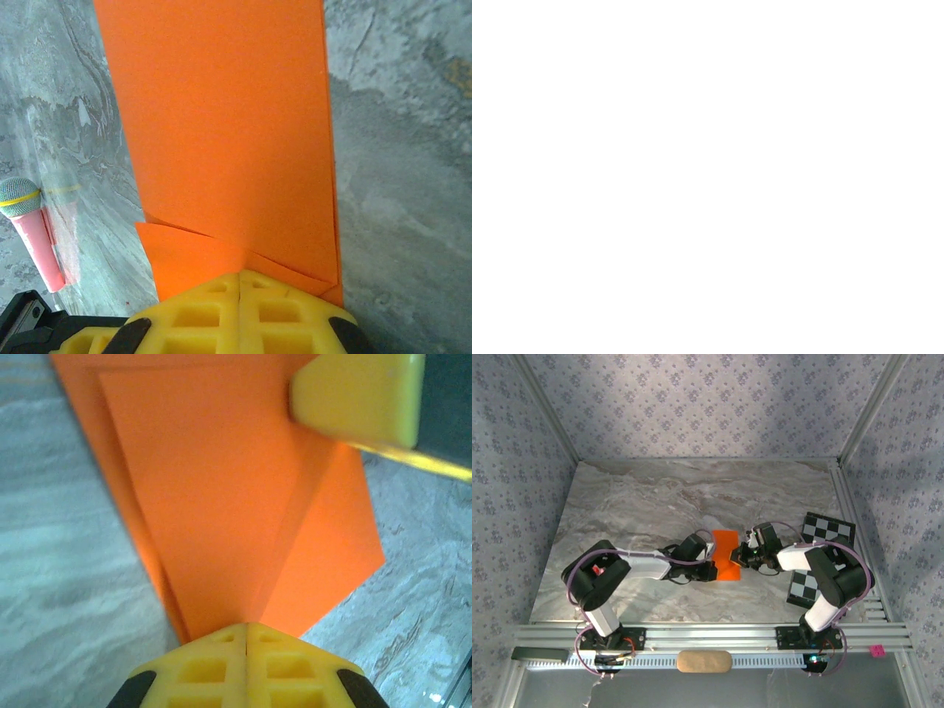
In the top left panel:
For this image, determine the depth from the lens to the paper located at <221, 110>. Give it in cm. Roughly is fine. 8 centimetres
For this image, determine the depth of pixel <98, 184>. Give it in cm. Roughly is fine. 19 centimetres
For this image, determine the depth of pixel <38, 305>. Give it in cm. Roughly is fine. 17 centimetres
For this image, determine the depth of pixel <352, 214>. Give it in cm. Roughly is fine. 6 centimetres
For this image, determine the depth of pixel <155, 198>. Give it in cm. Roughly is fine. 13 centimetres
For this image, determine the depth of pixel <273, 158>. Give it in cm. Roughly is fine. 7 centimetres
